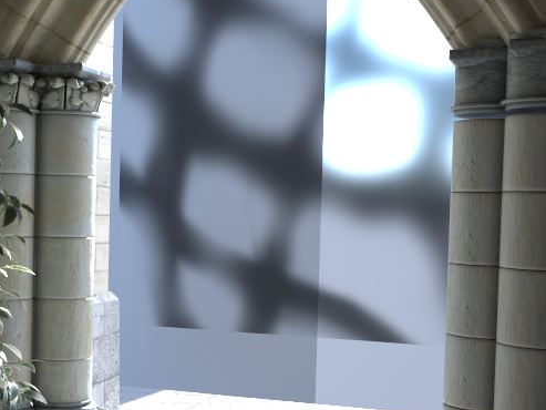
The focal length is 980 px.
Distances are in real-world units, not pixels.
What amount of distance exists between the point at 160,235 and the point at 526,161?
2.68 meters

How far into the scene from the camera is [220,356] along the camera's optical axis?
9.65 m

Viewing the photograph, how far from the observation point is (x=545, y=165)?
299 cm

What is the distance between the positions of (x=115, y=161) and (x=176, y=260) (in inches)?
191

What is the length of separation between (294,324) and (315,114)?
1084 millimetres

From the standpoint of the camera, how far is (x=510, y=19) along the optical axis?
10.1 feet

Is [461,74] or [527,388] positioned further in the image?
[461,74]

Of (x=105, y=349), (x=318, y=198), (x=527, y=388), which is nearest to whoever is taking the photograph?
(x=527, y=388)

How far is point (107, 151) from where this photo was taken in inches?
187

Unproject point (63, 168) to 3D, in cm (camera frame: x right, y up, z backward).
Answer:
(-77, 13, -358)

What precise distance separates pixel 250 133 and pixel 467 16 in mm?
2093

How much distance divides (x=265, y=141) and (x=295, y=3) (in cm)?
72

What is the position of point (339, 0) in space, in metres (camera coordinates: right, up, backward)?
(0.33, 1.03, -5.09)

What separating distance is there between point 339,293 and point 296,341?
4491 millimetres

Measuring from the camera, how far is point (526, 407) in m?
3.00

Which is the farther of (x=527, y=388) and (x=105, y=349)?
(x=105, y=349)

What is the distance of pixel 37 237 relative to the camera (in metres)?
3.60

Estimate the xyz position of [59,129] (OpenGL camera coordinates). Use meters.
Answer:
(-0.79, 0.28, -3.58)

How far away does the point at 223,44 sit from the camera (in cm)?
523

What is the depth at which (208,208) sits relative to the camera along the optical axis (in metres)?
9.71

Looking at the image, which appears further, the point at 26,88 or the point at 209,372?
the point at 209,372

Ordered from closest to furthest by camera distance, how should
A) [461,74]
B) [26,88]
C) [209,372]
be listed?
1. [461,74]
2. [26,88]
3. [209,372]

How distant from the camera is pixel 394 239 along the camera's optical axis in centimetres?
500
